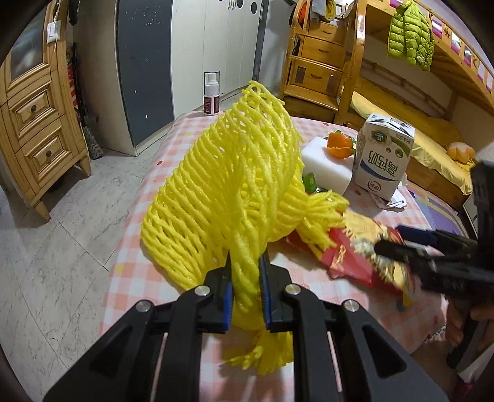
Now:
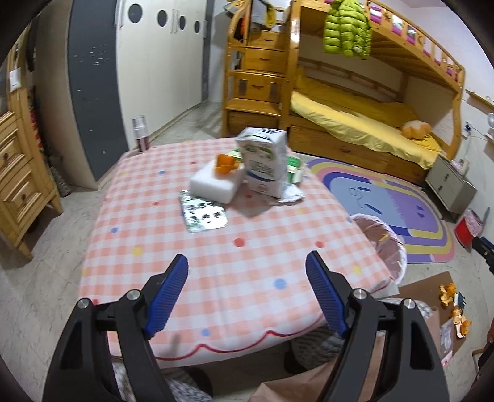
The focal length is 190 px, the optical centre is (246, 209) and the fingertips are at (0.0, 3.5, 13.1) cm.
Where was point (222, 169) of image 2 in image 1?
[338, 152]
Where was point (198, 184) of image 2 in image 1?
[312, 164]
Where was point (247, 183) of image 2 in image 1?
[354, 176]
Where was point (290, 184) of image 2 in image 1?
[396, 188]
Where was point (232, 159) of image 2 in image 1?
[351, 143]
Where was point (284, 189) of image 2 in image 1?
[393, 192]
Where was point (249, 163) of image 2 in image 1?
[367, 153]
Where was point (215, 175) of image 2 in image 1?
[328, 157]
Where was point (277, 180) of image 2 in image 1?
[396, 181]
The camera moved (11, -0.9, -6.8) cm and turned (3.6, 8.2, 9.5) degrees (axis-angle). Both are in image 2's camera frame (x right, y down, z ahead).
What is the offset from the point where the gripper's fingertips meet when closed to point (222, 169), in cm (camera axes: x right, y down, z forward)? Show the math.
Match in image 1: (338, 152)
Lens distortion: too large to triangulate
Depth by eye ≈ 29.1 cm
Right of the camera = (x - centre x) · depth / focal length = (222 - 246) · 29.1 / 190 = -3.7 cm
Down from the camera = (y - centre y) · depth / focal length = (169 - 209) · 29.1 / 190 = -6.1 cm
Offset = (right, down, depth) - fingertips = (-3.7, -6.1, 29.1) - (0.0, 3.5, 13.1) = (-3.7, -9.6, 16.0) cm
Between the fingers? no
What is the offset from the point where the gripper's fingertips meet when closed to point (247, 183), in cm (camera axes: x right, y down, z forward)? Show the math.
Match in image 1: (354, 176)
Lens distortion: too large to triangulate
Depth by eye ≈ 34.4 cm
Right of the camera = (x - centre x) · depth / focal length = (247 - 246) · 34.4 / 190 = 0.2 cm
Down from the camera = (y - centre y) · depth / focal length = (183 - 209) · 34.4 / 190 = -4.7 cm
Offset = (right, down, depth) - fingertips = (0.2, -4.7, 34.4) - (0.0, 3.5, 13.1) = (0.2, -8.2, 21.3) cm
Between the fingers? no
